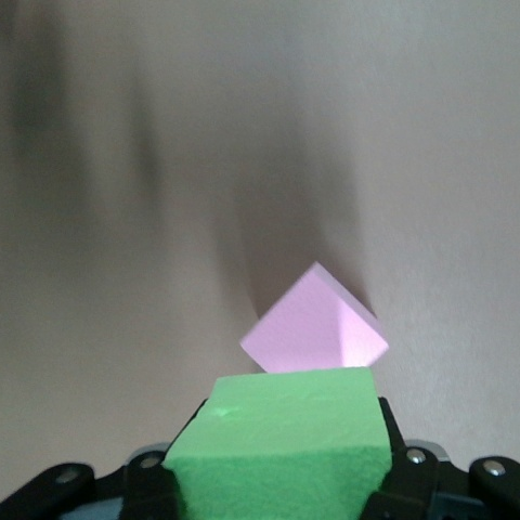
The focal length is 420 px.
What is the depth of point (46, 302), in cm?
30.7
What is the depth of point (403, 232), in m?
0.287
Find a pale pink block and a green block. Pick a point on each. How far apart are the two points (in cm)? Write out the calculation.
Pale pink block: at (316, 327), depth ≈ 23.1 cm
Green block: at (278, 446), depth ≈ 10.7 cm
Difference in the image plane ≈ 1.4 cm
Depth difference = 23.1 - 10.7 = 12.4 cm
Distance = sqrt(difference in the image plane^2 + depth difference^2) = sqrt(1.4^2 + 12.4^2) = 12.5 cm
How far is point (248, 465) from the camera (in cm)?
10.4
